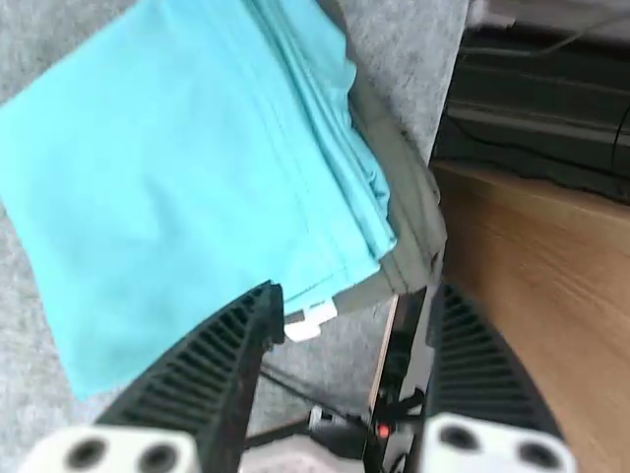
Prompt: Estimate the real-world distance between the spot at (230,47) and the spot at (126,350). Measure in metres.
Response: 0.152 metres

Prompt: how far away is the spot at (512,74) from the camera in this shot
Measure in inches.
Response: 39.6 inches

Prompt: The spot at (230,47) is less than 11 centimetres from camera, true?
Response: no

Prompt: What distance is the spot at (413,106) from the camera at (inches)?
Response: 8.8 inches

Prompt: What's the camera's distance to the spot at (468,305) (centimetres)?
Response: 11.2 centimetres

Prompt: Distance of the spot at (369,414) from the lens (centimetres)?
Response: 28.0 centimetres

